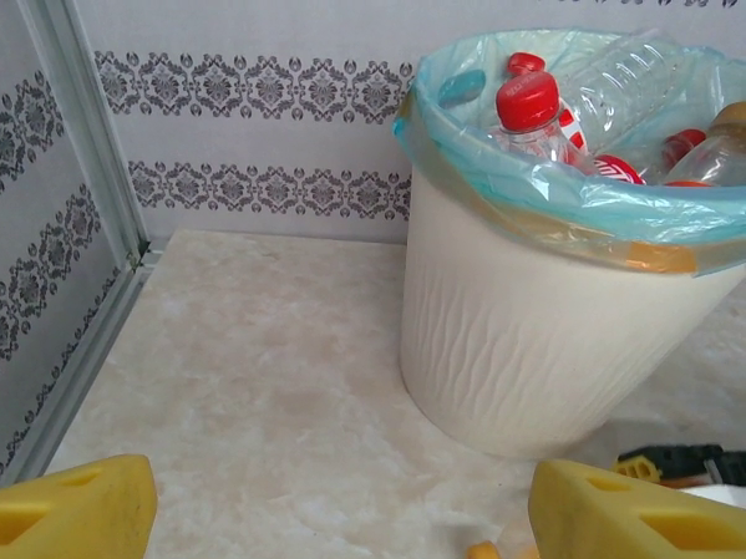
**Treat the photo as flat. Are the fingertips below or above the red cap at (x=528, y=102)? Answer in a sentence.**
The fingertips appear below the red cap at (x=528, y=102) in the photo.

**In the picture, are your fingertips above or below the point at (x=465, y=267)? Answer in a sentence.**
In the picture, the fingertips are below the point at (x=465, y=267).

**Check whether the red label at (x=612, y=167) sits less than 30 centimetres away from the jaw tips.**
no

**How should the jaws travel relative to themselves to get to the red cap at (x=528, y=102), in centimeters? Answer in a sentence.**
It's 9.3 centimetres to the right, 5.5 centimetres up and 19.6 centimetres forward.

